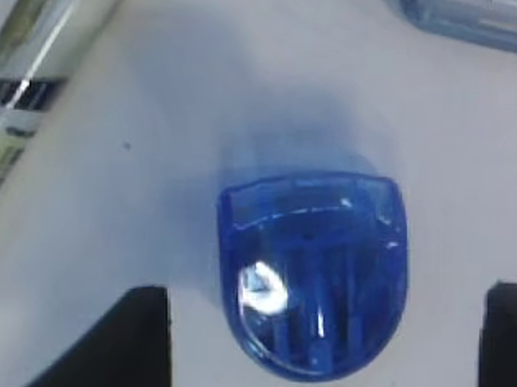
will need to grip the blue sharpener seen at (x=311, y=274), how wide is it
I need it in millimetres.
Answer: 36
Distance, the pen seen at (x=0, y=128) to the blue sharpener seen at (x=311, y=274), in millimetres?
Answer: 62
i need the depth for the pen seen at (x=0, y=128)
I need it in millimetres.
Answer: 145
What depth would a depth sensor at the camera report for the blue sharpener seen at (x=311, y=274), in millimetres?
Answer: 153
